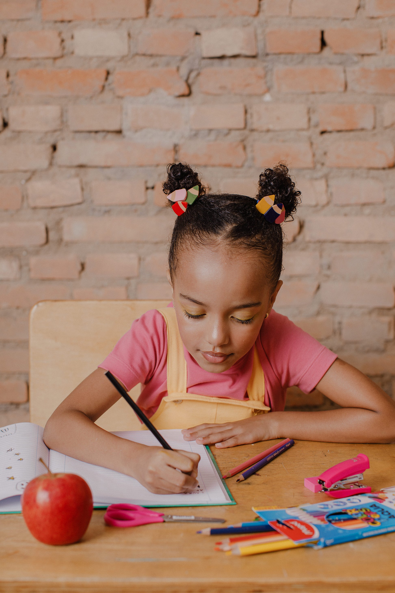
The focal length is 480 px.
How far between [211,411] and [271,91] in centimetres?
98

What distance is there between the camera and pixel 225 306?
0.84m

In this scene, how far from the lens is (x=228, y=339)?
2.83ft

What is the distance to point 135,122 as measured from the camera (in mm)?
1446

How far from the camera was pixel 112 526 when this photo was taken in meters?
0.55

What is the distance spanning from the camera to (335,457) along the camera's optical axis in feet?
2.63

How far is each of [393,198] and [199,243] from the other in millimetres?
836

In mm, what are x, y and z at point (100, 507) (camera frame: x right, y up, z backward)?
(-121, -261, -601)

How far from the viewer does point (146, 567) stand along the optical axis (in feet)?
1.54

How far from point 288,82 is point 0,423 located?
4.52 ft

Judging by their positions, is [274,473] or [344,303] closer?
[274,473]

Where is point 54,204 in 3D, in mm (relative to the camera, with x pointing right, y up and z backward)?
(-432, 277, -1463)

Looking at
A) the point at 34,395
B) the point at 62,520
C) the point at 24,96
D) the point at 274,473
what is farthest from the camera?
the point at 24,96

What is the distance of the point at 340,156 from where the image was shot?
4.79 ft

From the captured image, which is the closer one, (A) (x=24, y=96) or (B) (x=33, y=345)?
(B) (x=33, y=345)

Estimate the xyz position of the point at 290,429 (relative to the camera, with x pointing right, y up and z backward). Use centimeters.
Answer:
(17, -24, -89)

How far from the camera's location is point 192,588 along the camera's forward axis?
0.45 m

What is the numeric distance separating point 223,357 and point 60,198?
0.83 meters

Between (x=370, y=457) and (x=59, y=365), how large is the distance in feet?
2.48

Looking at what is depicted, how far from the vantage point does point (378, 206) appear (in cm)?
147

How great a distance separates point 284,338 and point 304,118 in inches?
28.8

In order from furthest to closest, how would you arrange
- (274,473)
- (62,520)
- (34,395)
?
(34,395), (274,473), (62,520)

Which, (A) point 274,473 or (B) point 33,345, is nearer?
(A) point 274,473
